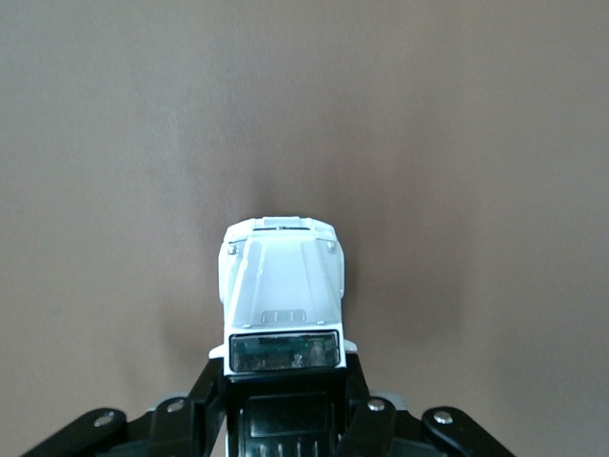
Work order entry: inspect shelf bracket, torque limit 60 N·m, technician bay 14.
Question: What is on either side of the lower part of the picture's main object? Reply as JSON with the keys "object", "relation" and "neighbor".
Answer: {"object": "white toy vehicle", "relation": "between", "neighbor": "black gripper fingers"}

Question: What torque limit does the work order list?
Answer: 60 N·m

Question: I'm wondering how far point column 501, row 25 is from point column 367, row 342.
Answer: 0.160 meters

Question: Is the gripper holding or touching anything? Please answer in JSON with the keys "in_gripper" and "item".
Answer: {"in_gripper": true, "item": "white toy vehicle"}

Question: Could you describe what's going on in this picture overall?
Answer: A white toy vehicle with a dark windshield sits at the lower middle of the view, with black gripper parts fastened by silvery screws on both sides of it. Behind it is a plain brownish-grey surface with some soft, darker shadows.

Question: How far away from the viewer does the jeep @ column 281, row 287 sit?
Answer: 0.137 meters

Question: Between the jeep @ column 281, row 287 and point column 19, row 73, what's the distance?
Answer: 0.140 meters

